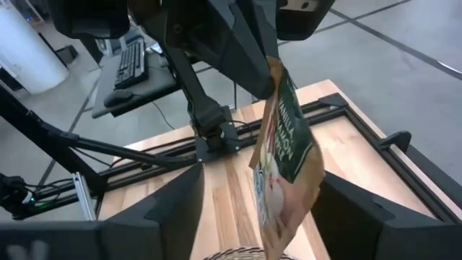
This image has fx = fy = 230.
In the plane perpendicular to the gripper's axis, the tool must move to align with the held sachet seen at <285, 154> by 0.4 inches to the right and 0.6 inches up.
